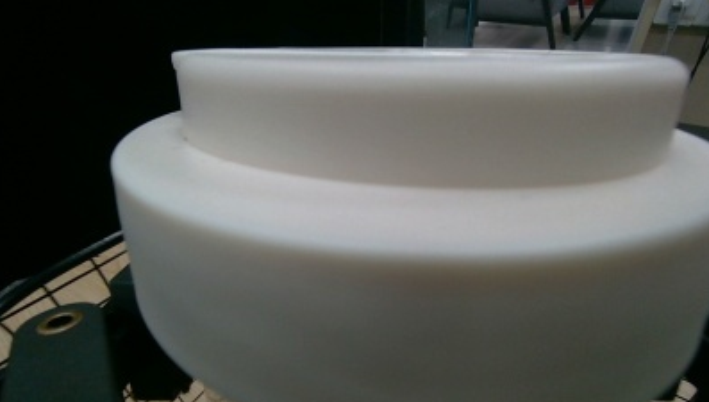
**Question:** Looking at this photo, what's the depth of the surface at (x=450, y=40)? Report lengths in meters. Return JSON.
**Answer:** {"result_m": 1.64}

**Question:** How far from the camera would you say the surface at (x=706, y=8) is? Report lengths in meters. Return JSON.
**Answer:** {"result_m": 0.98}

**Question:** Give me the range from the camera to the surface at (x=556, y=36). Report lengths in meters. Return JSON.
**Answer:** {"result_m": 3.07}

